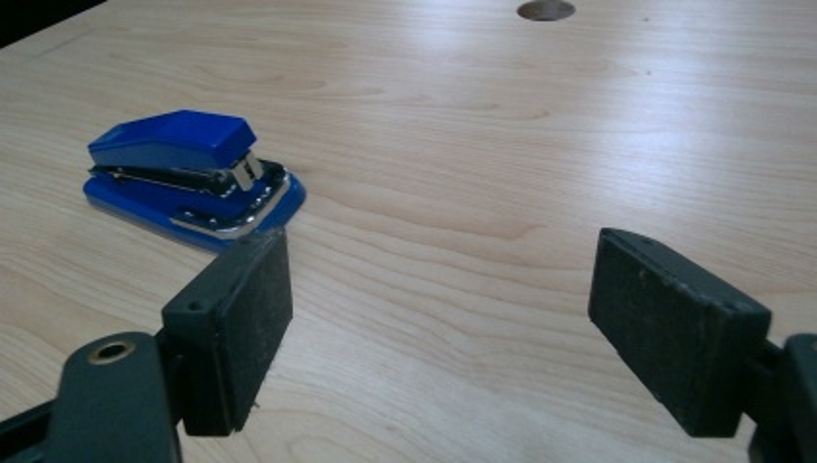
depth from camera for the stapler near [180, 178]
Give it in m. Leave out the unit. 0.214
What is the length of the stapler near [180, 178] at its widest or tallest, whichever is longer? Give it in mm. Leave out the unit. 118
